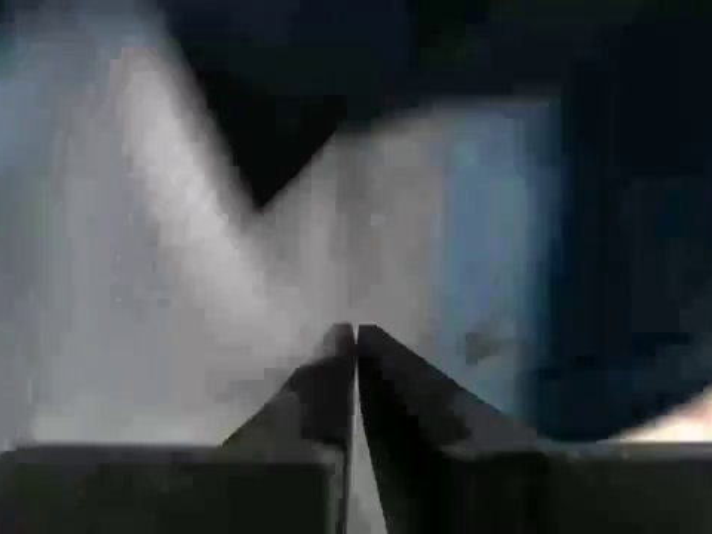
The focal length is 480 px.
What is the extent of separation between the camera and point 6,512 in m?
0.03

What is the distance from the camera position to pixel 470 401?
71mm

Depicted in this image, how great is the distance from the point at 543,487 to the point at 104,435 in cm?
15.1

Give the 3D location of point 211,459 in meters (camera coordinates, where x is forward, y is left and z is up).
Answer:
(0.034, 0.010, -0.014)

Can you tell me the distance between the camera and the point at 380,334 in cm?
9.9

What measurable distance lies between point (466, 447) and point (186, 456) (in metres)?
0.04

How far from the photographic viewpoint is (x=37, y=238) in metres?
0.15

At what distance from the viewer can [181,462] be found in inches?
1.31

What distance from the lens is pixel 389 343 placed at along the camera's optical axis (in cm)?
9.4

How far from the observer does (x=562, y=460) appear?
1.43 inches

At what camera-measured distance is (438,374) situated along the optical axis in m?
0.08

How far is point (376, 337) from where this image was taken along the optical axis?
97 mm

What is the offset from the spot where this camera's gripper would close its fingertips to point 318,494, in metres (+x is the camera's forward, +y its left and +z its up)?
(-0.074, 0.006, 0.002)

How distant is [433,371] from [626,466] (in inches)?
1.76

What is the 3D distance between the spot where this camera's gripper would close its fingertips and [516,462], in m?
0.07

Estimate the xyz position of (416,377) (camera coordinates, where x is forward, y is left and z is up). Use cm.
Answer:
(7.8, -1.0, -1.8)

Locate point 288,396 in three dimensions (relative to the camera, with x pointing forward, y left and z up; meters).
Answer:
(0.070, 0.010, -0.019)
